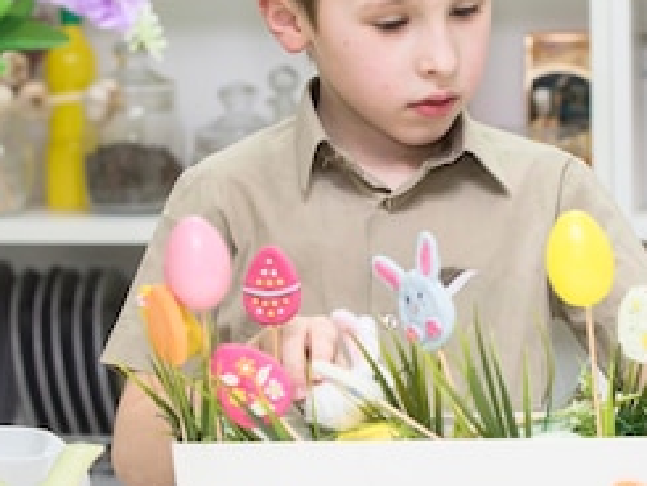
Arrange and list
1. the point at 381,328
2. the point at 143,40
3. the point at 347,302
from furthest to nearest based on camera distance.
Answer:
1. the point at 347,302
2. the point at 381,328
3. the point at 143,40

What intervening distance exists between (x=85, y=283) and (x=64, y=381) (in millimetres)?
141

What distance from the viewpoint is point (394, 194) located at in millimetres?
1927

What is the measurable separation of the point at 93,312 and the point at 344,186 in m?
1.29

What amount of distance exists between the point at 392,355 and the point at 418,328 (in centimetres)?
8

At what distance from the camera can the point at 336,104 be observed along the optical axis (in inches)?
76.6

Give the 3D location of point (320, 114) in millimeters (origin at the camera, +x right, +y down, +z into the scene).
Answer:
(-2, -98, 1967)

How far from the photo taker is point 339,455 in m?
1.43

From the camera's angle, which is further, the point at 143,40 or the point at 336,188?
the point at 336,188

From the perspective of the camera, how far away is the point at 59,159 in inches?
126

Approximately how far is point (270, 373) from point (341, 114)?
0.53 m

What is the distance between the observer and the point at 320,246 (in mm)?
1946

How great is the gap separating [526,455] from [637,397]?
9cm

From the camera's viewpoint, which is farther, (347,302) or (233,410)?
(347,302)

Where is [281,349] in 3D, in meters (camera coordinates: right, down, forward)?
(-0.03, 0.06, 1.54)

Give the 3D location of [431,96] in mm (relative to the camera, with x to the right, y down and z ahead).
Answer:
(75, -102, 1786)

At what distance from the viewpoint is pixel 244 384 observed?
145 cm

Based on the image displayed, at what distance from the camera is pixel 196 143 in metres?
3.19

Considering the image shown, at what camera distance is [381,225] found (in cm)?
193

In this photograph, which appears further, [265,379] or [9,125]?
[9,125]

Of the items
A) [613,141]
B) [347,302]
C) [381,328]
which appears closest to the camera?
[381,328]

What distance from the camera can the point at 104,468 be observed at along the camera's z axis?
3.19 m

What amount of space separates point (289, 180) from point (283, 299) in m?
0.50
